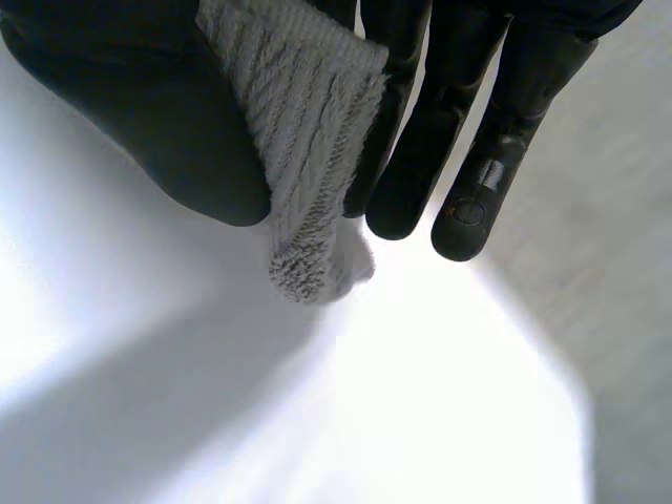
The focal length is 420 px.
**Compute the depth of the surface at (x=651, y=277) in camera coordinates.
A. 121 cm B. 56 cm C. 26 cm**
B.

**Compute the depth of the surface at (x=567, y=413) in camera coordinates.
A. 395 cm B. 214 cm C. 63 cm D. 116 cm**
C.

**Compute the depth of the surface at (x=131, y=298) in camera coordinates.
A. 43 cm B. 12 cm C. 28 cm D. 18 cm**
C.

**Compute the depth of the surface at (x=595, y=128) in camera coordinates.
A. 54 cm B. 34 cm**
A.

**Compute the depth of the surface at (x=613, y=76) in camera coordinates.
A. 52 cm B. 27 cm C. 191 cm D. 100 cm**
A.

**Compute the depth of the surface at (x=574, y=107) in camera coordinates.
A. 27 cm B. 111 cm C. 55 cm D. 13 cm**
C.

